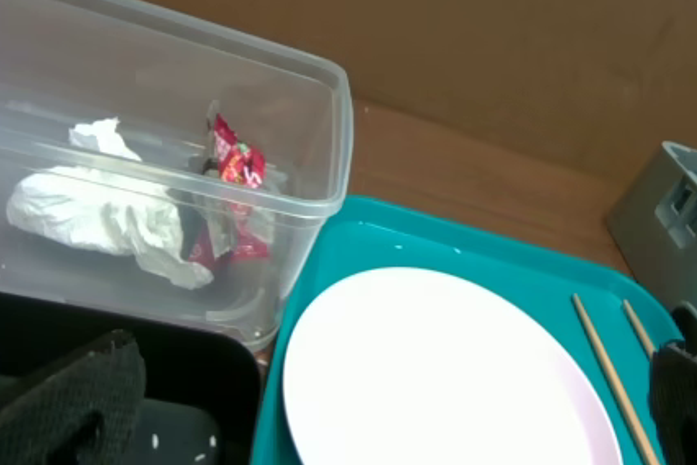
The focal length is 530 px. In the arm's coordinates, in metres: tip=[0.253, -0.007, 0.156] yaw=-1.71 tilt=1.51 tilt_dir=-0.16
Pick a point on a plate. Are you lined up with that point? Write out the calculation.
Plate: pixel (432, 379)
Going straight down, the gripper lands: below the image
Offset right in the image ≈ 0.081 m
Offset up in the image ≈ 0.138 m
Image right, in the arm's axes = (cos(yaw), sin(yaw)) = (cos(-1.71), sin(-1.71)) = (-0.139, -0.990)
Image up, in the arm's axes = (-sin(yaw), cos(yaw)) = (0.990, -0.139)
Move = offset right × image right + offset up × image up = 0.081 × (-0.139, -0.990) + 0.138 × (0.990, -0.139) = (0.125, -0.099) m
New position = tip + move = (0.253, -0.007) + (0.125, -0.099) = (0.378, -0.106) m
Length of the move = √(0.125² + (-0.099)²) = 0.159 m
Lined up (within 0.02 m)? 0.159 ≥ 0.02, so no
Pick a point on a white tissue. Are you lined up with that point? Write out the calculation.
White tissue: pixel (100, 212)
Going straight down, the gripper lands: below the image
Offset right in the image ≈ -0.118 m
Offset up in the image ≈ 0.165 m
Image right, in the arm's axes = (cos(yaw), sin(yaw)) = (cos(-1.71), sin(-1.71)) = (-0.139, -0.990)
Image up, in the arm's axes = (-sin(yaw), cos(yaw)) = (0.990, -0.139)
Move = offset right × image right + offset up × image up = -0.118 × (-0.139, -0.990) + 0.165 × (0.990, -0.139) = (0.180, 0.094) m
New position = tip + move = (0.253, -0.007) + (0.180, 0.094) = (0.433, 0.087) m
Length of the move = √(0.180² + 0.094²) = 0.203 m
Lined up (within 0.02 m)? 0.203 ≥ 0.02, so no
